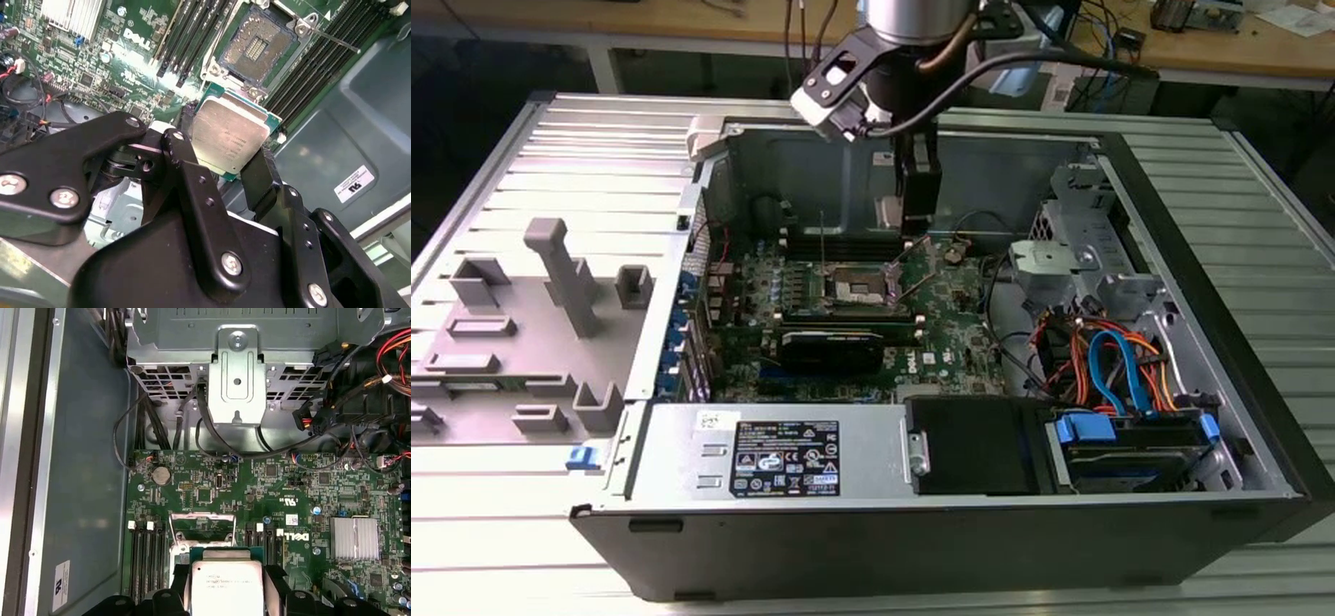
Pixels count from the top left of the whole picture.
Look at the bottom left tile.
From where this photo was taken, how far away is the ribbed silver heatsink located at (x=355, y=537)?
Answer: 263 mm.
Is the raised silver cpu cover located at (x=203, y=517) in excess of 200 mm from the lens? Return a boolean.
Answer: True
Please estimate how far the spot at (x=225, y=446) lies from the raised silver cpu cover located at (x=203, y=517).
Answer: 88 mm.
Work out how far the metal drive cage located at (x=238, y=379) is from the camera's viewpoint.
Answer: 215 mm.
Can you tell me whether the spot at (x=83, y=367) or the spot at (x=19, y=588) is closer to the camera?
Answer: The spot at (x=19, y=588).
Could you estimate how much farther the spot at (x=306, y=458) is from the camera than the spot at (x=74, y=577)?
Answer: 93 mm.
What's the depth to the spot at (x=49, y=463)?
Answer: 144 mm.
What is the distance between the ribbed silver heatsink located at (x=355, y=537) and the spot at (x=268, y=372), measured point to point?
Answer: 191 mm.
